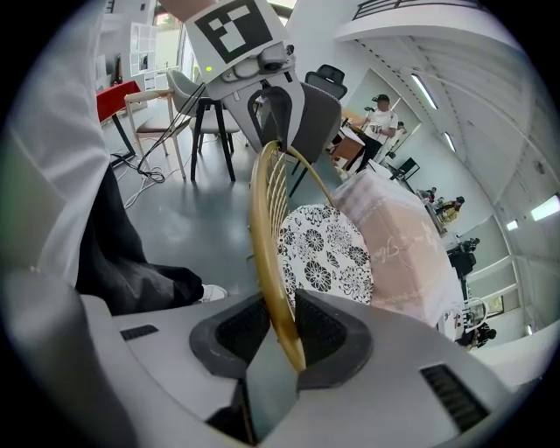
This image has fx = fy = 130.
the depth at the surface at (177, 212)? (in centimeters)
approx. 75.9 cm
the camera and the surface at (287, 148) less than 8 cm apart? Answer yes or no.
no
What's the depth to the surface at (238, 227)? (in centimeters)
approx. 86.5 cm
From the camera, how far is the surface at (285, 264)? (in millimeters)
approx. 309 mm
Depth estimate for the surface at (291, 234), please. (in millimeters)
approx. 378 mm
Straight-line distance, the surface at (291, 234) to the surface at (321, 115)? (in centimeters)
approx. 57.9 cm
